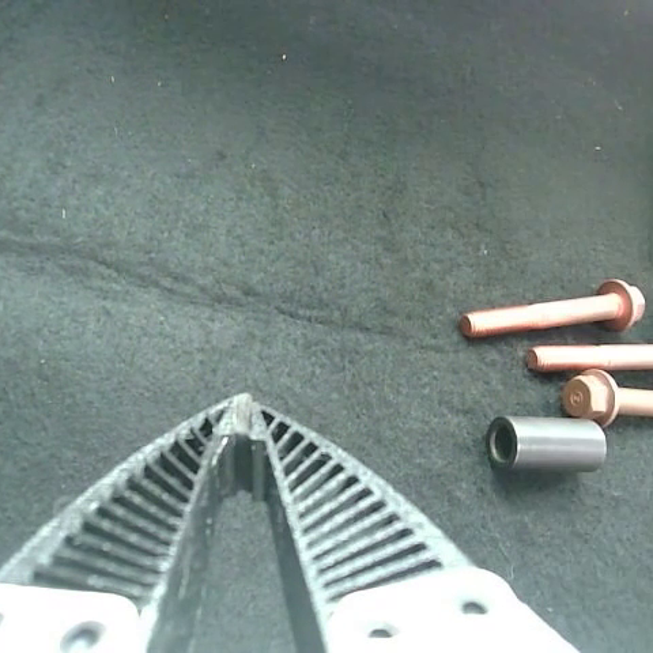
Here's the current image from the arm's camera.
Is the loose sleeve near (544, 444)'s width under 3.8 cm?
yes
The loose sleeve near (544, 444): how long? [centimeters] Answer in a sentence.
The real-world length of the loose sleeve near (544, 444) comes to approximately 3.6 cm.
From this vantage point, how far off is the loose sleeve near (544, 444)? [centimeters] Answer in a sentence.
The camera is separated from the loose sleeve near (544, 444) by 19.0 cm.
